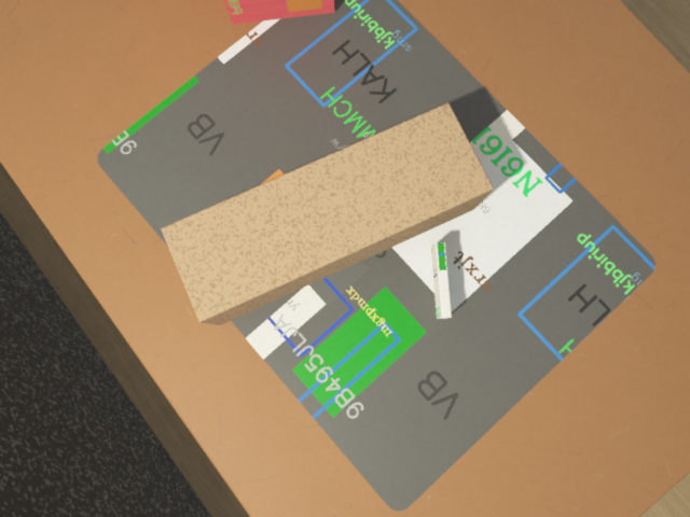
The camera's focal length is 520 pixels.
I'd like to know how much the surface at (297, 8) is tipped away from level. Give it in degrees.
90
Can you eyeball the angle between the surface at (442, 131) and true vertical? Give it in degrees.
90
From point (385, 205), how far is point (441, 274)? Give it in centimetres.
8
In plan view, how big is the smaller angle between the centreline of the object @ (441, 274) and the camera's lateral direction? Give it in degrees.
87
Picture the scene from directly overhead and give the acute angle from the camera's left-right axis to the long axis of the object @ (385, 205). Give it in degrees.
25
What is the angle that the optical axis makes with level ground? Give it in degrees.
81
